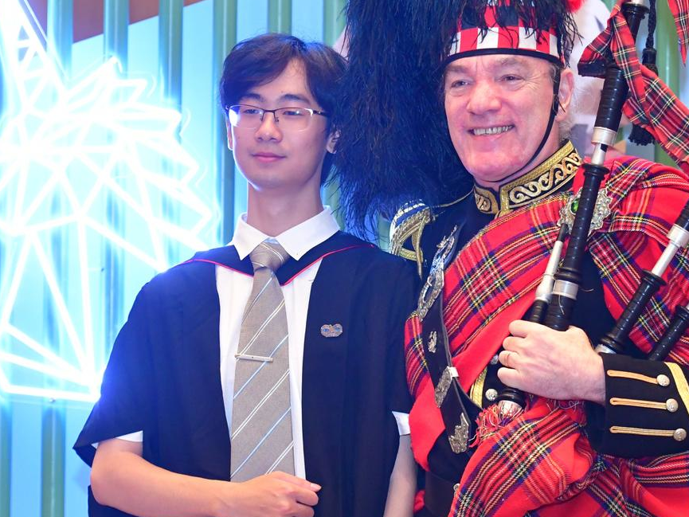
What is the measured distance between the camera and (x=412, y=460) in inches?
76.3

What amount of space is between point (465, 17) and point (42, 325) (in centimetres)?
129

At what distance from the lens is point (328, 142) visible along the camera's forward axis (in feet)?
6.96

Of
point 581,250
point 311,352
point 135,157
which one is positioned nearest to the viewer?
point 581,250

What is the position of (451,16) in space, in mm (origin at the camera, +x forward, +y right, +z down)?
(1893, 162, -366)

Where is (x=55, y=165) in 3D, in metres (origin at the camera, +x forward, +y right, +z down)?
(2.70, -0.61, -0.20)

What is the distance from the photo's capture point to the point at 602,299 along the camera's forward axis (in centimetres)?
171

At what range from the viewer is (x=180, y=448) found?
1.99 m

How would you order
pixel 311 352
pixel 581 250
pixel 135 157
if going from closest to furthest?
pixel 581 250, pixel 311 352, pixel 135 157

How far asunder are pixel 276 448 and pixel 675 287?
0.67 m

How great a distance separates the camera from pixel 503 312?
1.73 meters

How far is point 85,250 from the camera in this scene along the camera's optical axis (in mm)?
2719

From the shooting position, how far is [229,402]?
78.9 inches

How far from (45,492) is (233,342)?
90 cm

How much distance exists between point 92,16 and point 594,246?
3075 mm

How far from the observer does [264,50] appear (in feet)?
6.81

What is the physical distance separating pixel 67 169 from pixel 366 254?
3.05ft

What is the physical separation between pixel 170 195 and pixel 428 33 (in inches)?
34.9

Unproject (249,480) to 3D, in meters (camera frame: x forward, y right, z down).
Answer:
(1.90, -0.14, 0.33)

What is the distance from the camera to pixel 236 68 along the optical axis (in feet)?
6.83

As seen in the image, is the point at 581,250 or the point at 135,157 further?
the point at 135,157

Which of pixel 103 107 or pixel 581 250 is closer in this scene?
pixel 581 250
